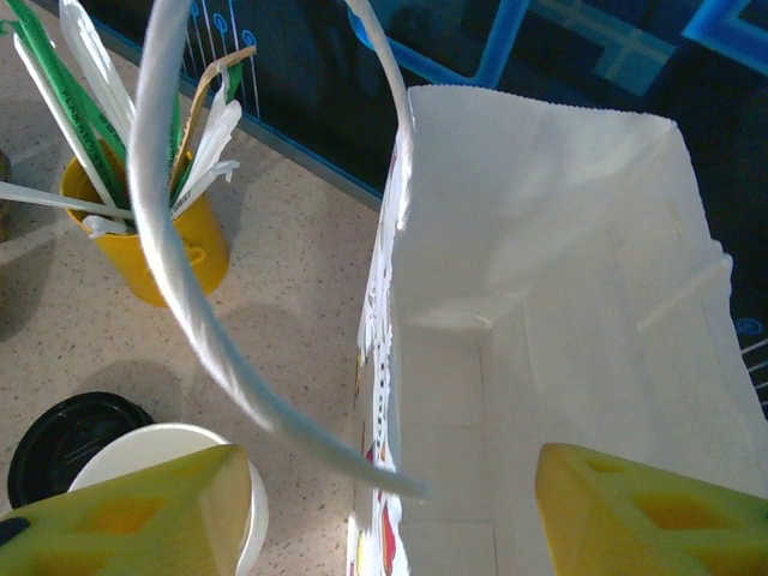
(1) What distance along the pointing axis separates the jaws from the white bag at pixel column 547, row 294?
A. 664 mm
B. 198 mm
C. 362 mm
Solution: B. 198 mm
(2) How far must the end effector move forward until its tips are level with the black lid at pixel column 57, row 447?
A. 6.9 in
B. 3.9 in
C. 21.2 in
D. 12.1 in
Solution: A. 6.9 in
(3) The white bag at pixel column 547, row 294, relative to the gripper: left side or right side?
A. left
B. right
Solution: B. right
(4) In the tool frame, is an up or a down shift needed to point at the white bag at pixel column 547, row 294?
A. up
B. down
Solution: B. down
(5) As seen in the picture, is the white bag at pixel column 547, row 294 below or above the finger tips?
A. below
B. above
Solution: B. above
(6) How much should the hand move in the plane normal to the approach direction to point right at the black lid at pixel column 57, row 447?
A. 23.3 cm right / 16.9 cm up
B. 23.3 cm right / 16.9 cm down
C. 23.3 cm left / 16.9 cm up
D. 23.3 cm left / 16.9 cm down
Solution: D. 23.3 cm left / 16.9 cm down
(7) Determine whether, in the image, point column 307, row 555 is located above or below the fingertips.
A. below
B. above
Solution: A. below
